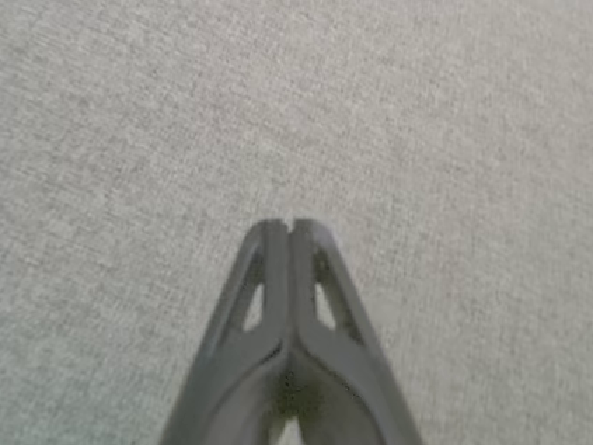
Quick sanity check: point <332, 2> more than 40cm out from the camera? Reply YES or NO.
NO
Which is farther out, point <456, 333> or point <222, 416>? Tell me briefly.
Farther: point <456, 333>
Find the depth of point <32, 263>. Roughly is fine. Answer in a sentence.
I'd estimate 15cm.
How far does the camera sit from point <513, 402>? Roughly is fine. Tell me briefly.
Around 17cm.
what depth is point <470, 326> at
Roughly is fine. Tell me briefly.
Close to 18cm.
Are the camera and point <262, 155> more than 30cm apart? Reply YES or NO.
NO
